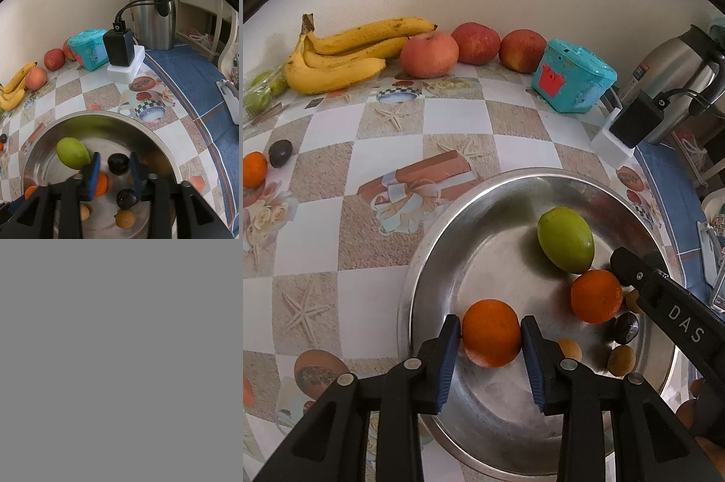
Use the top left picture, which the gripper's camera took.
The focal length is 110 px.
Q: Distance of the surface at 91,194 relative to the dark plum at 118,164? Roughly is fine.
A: 6 cm
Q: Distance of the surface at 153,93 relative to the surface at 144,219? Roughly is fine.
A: 20 cm
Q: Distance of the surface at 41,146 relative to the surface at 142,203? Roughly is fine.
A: 17 cm
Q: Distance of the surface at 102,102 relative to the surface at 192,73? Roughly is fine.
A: 21 cm
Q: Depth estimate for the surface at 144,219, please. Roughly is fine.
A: 10 cm
